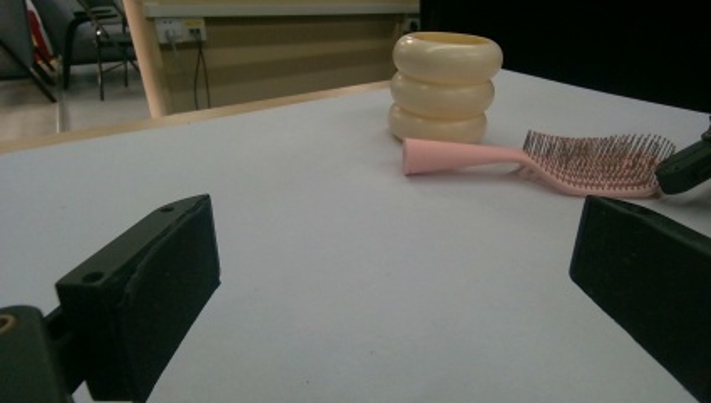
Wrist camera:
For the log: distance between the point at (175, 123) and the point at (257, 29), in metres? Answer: 1.248
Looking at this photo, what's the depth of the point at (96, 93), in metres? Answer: 2.730
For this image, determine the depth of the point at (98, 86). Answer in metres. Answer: 2.896
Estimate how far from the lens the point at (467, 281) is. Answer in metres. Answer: 0.209
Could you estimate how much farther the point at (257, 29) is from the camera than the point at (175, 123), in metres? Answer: 1.067
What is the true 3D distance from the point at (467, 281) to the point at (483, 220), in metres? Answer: 0.070
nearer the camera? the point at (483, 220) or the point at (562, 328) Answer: point at (562, 328)
